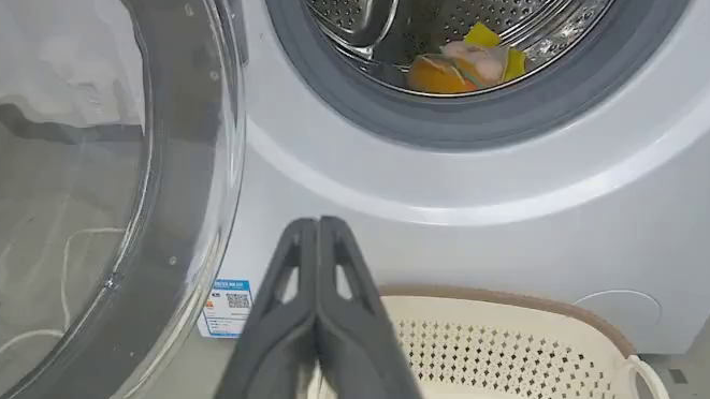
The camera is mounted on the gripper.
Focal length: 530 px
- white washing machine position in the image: [500, 193]
